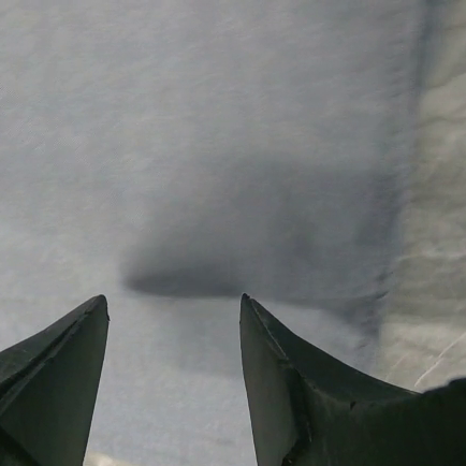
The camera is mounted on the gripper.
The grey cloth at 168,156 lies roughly 2.1 inches from the fingertips.
